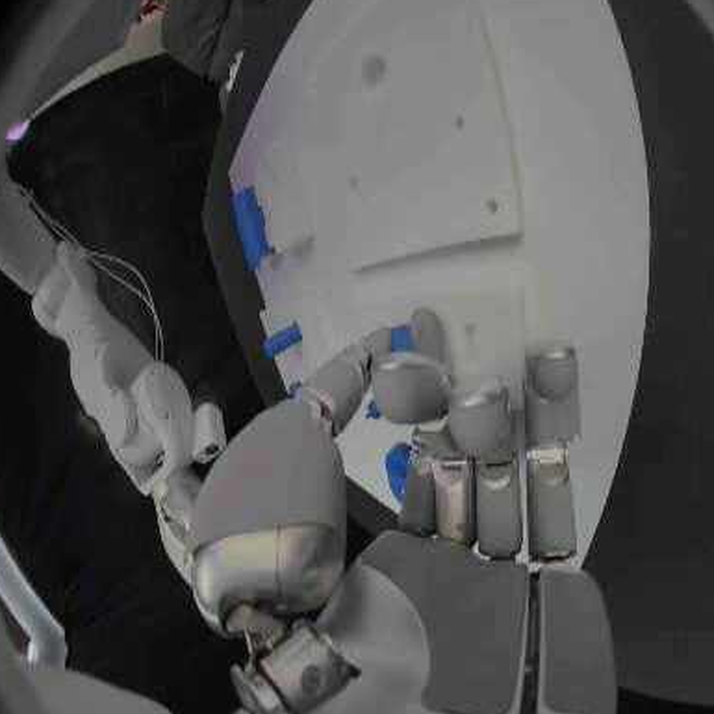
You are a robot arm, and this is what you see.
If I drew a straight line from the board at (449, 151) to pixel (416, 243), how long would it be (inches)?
1.6 inches.
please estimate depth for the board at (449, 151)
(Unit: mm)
91 millimeters.
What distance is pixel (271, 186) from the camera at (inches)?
8.1 inches.
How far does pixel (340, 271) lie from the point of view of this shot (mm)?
189 millimeters.
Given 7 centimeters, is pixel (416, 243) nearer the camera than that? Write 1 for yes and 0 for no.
0
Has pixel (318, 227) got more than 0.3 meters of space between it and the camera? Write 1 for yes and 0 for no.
0
